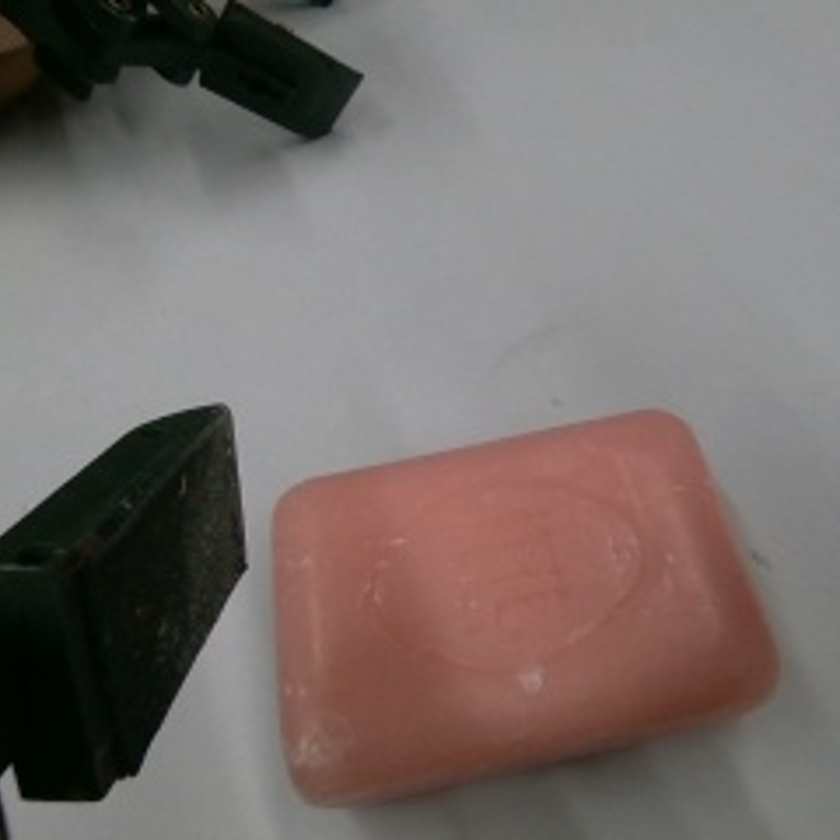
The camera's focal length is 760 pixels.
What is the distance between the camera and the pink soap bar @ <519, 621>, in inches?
4.6 in, roughly.
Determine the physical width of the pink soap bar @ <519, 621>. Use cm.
Close to 5.2 cm.
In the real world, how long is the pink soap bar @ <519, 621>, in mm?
74 mm, roughly.
